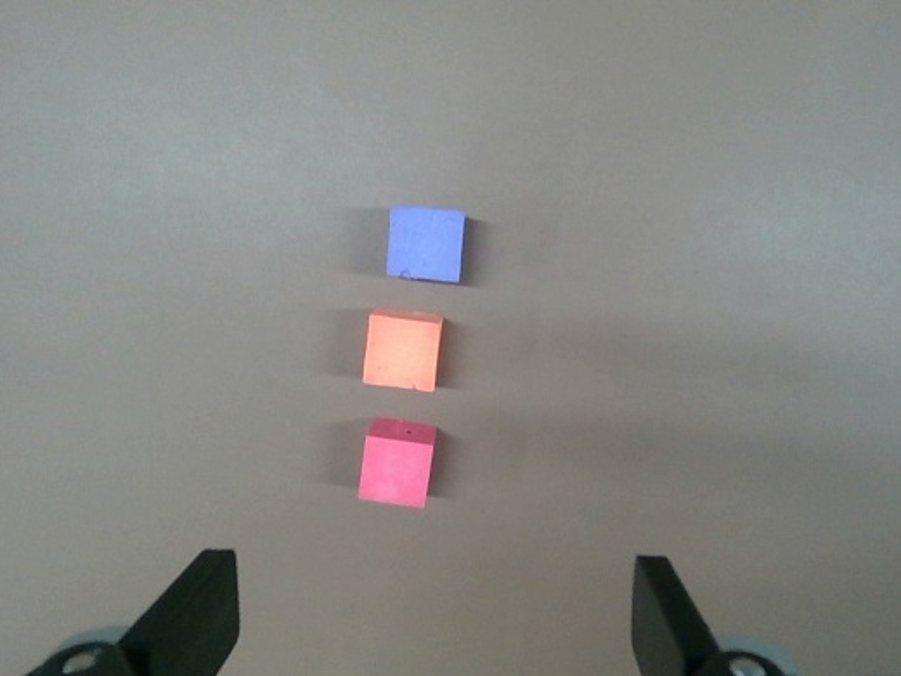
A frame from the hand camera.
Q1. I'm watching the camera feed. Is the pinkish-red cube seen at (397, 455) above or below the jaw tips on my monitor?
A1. Above

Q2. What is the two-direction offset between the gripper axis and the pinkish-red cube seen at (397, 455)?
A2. 61 mm left / 76 mm down

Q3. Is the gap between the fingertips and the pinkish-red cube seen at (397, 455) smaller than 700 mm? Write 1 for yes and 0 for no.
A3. 1

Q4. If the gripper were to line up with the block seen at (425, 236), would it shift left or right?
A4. Left

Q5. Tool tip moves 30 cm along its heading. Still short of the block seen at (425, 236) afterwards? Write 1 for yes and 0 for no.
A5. 1

